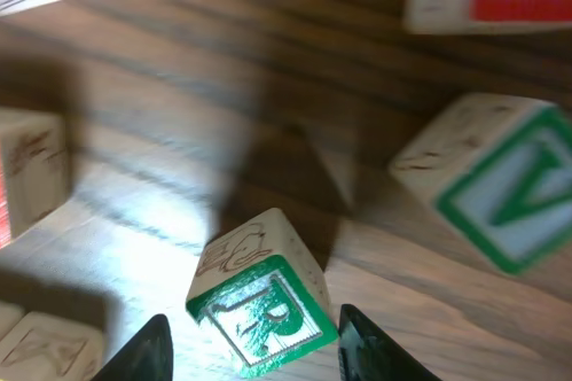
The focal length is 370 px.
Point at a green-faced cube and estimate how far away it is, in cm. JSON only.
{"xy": [499, 164], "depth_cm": 7.7}
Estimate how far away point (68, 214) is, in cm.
12.1
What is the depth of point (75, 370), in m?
0.120
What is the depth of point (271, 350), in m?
0.090
